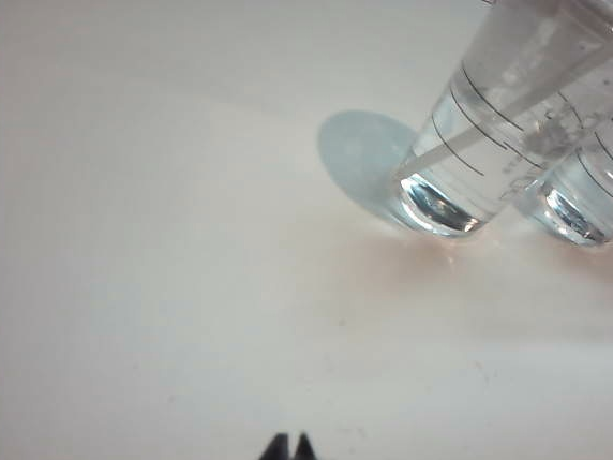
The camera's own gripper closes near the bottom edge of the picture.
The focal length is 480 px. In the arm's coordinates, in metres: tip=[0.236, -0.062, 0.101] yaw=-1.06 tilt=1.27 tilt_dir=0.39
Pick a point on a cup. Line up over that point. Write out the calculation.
Cup: pixel (491, 139)
Going straight down, the gripper lands: below the image
Error right in the image: about 0.093 m
Error up in the image: about 0.175 m
Image right, in the arm's axes = (cos(yaw), sin(yaw)) = (cos(-1.06), sin(-1.06)) = (0.489, -0.872)
Image up, in the arm's axes = (-sin(yaw), cos(yaw)) = (0.872, 0.489)
Move = error right * image right + error up * image up = 0.093 * (0.489, -0.872) + 0.175 * (0.872, 0.489) = (0.198, 0.004) m
New position = tip + move = (0.236, -0.062) + (0.198, 0.004) = (0.434, -0.058) m
Length of the move = sqrt(0.198^2 + 0.004^2) = 0.198 m
Lined up before the move (within 0.02 m)? 0.198 >= 0.02, so no
